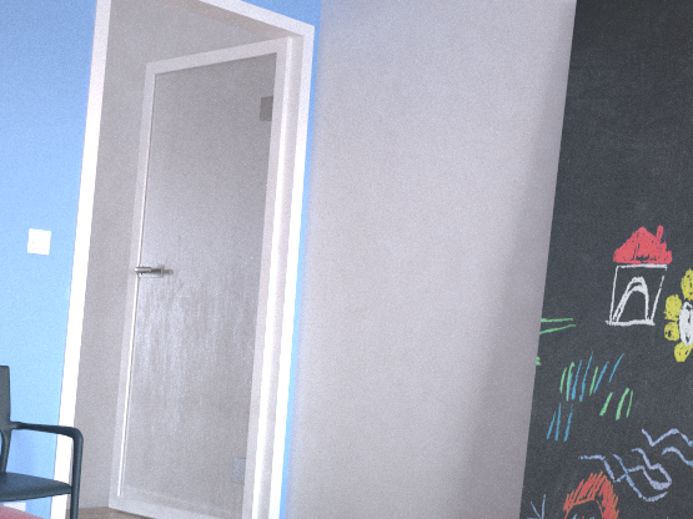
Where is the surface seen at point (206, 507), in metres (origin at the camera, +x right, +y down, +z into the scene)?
(-0.58, 1.03, 4.62)

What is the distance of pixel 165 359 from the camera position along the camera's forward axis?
4892mm

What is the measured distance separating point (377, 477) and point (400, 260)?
32.1 inches

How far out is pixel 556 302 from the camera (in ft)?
11.5

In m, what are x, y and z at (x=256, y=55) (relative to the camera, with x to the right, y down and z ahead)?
(-0.38, -0.87, 4.69)

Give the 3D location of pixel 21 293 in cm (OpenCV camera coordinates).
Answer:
(-108, 11, 365)

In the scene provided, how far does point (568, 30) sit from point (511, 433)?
137cm

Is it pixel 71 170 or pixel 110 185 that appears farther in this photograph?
pixel 110 185

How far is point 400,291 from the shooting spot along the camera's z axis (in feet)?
13.6

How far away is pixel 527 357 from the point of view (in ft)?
12.2

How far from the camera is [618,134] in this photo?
11.4ft

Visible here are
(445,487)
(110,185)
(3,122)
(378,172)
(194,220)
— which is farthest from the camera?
(110,185)

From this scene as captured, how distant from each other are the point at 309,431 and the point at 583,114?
1701mm

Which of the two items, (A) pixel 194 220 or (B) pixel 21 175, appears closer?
(B) pixel 21 175

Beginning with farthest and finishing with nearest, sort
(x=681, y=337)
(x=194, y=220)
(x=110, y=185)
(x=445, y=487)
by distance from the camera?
(x=110, y=185) → (x=194, y=220) → (x=445, y=487) → (x=681, y=337)

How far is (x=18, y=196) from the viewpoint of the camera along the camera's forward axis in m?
3.64

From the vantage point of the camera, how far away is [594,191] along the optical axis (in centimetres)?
348

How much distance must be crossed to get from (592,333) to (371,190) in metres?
1.24

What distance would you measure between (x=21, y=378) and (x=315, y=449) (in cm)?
125

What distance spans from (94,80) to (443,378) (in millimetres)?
1619

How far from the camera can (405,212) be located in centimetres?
417

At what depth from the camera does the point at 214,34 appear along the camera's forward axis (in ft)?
16.9

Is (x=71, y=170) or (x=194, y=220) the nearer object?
(x=71, y=170)
